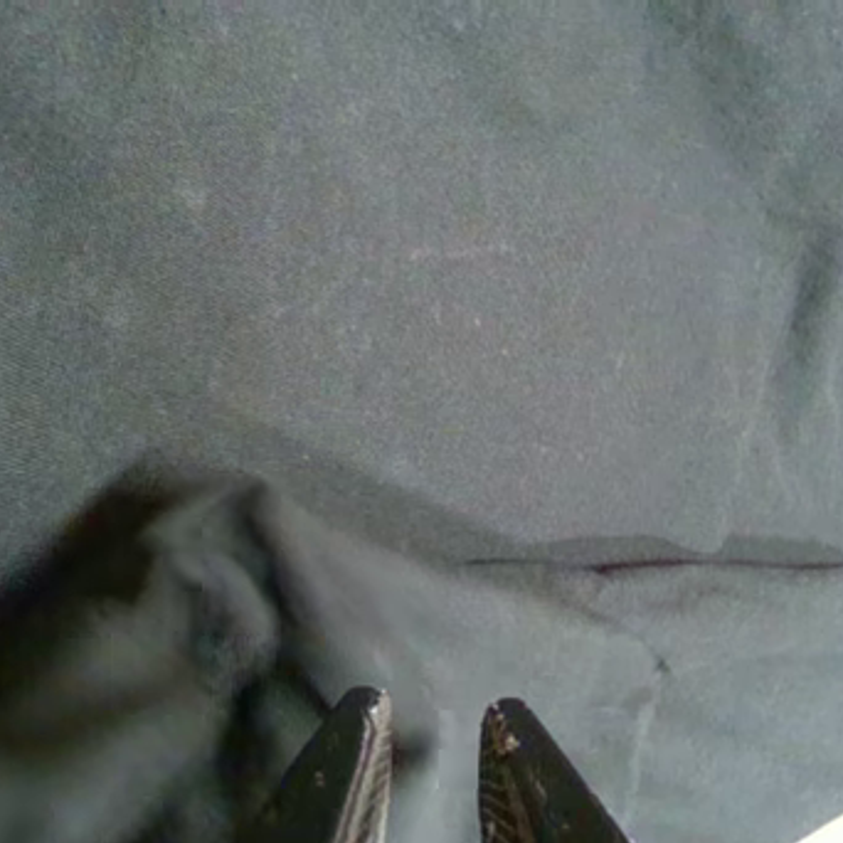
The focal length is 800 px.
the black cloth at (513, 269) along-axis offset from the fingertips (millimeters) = 128
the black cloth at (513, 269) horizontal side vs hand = right
